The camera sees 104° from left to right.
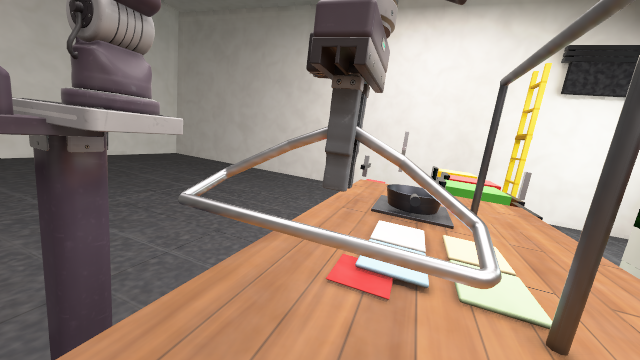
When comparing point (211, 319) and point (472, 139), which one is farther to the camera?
point (472, 139)

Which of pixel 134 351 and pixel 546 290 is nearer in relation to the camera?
pixel 134 351

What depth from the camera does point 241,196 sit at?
350.6 centimetres

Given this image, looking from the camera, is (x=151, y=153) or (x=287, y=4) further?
(x=151, y=153)

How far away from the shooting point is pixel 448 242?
0.551m

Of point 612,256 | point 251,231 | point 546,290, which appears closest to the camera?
point 546,290

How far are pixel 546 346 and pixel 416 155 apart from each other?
467.4 centimetres

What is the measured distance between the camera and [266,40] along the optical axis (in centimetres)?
544.9

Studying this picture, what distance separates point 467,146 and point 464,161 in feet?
0.852

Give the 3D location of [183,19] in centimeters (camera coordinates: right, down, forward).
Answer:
(-332.5, -391.0, 616.7)

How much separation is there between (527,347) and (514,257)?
0.308 meters

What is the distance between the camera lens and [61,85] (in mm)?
4455

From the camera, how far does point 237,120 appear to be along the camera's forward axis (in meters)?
5.976

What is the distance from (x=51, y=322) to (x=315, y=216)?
58.0cm

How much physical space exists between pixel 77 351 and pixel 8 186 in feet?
13.532

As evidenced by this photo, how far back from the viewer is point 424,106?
4.512m

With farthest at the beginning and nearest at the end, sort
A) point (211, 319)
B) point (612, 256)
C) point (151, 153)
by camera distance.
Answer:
1. point (151, 153)
2. point (612, 256)
3. point (211, 319)

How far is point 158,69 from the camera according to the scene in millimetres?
5982

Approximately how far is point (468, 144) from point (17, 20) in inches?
291.63

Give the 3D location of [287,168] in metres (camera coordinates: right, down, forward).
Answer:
(-0.727, -0.257, 5.660)

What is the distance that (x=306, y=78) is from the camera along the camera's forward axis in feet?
17.173

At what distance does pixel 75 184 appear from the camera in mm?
465

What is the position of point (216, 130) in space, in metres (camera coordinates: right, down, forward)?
(-2.549, -1.219, 6.234)
